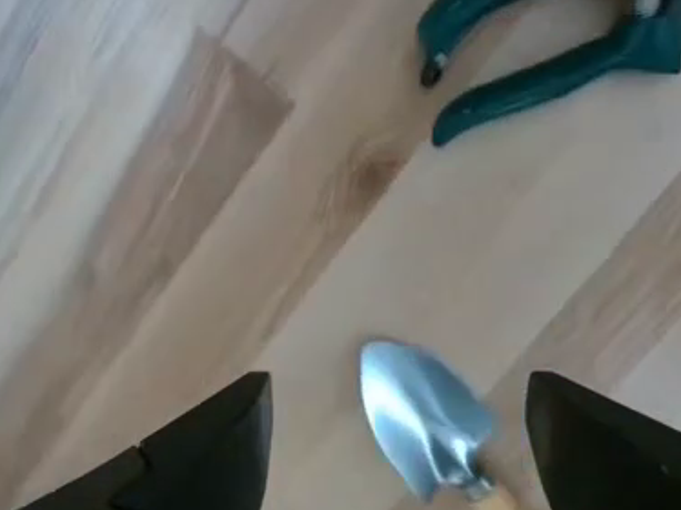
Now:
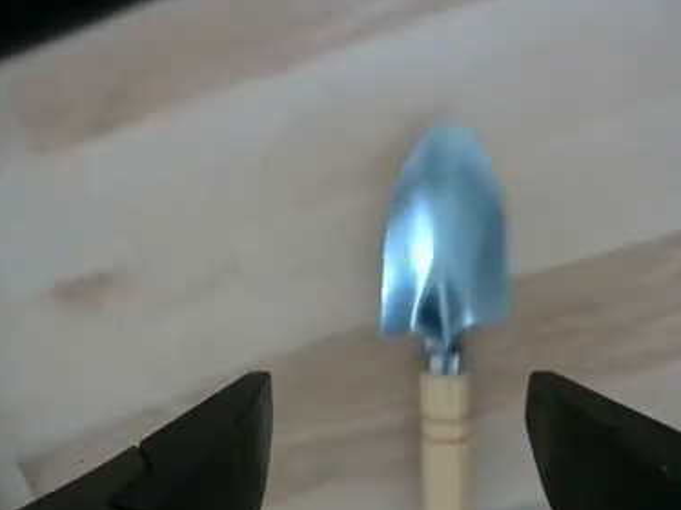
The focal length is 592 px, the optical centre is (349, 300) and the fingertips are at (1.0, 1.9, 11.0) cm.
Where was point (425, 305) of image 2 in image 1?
[436, 455]
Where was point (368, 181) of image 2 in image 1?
[342, 417]
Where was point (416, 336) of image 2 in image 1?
[446, 483]
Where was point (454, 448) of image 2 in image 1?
out of view
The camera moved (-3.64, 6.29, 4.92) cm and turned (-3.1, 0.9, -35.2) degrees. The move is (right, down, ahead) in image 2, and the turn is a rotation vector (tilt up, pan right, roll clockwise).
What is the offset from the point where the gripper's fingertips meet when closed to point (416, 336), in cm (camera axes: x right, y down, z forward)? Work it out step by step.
Same point in image 1: (446, 483)
Lens distortion: small
Corrected for the turn = (446, 483) rotated by (3.1, -0.9, 35.2) degrees = (324, 469)
Parallax in y = 469 - 336 = 133 px
Pixels from centre = 469 - 300 = 169 px
Depth = (focal length * move down - pixels from centre * move ahead) / parallax = (592 * 6.29 - 169 * 4.92) / 133 = (3723.68 - 831.48) / 133 = 2892.2 / 133 = 21.7 cm
Right of the camera = (x - centre x) * depth / focal length = (416 - 349) * 21.7 / 592 = 2.5 cm
Down from the camera = (y - centre y) * depth / focal length = (336 - 300) * 21.7 / 592 = 1.3 cm
From the fingertips = (right, down, depth) - fingertips = (2.5, 1.3, 21.7) - (1.0, 1.9, 11.0) = (1.5, -0.6, 10.7) cm
Between the fingers? no
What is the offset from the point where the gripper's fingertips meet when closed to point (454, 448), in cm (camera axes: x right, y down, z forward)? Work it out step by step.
Same point in image 1: out of view, so can't triangulate
Estimated depth ≈ 22.5 cm
Right of the camera = (x - centre x) * depth / focal length = (454 - 349) * 22.5 / 592 = 4.0 cm
Down from the camera = (y - centre y) * depth / focal length = (448 - 300) * 22.5 / 592 = 5.6 cm
From the fingertips = (right, down, depth) - fingertips = (4.0, 5.6, 22.5) - (1.0, 1.9, 11.0) = (3.0, 3.7, 11.5) cm
Between the fingers? no
